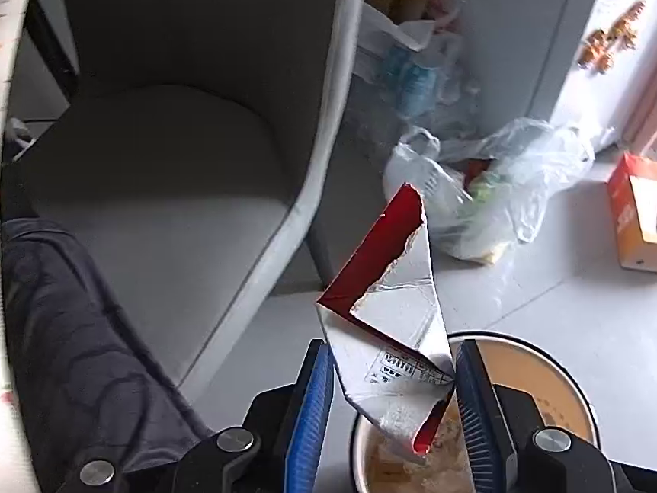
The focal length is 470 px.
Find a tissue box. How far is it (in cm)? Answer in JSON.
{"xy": [651, 193], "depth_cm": 99.2}
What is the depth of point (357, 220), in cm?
100.3
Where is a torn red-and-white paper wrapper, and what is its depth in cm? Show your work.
Location: (380, 313)
Edge pixels: (325, 335), (440, 313)
Apparent size = sqrt((440 - 325)^2 + (335 - 313)^2) = 117 px
True size ≈ 3.0 cm
Distance from the camera = focal length * true size / apparent size = 470 * 3.0 / 117 = 12.1 cm
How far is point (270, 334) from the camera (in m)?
0.846
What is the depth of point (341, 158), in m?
1.092
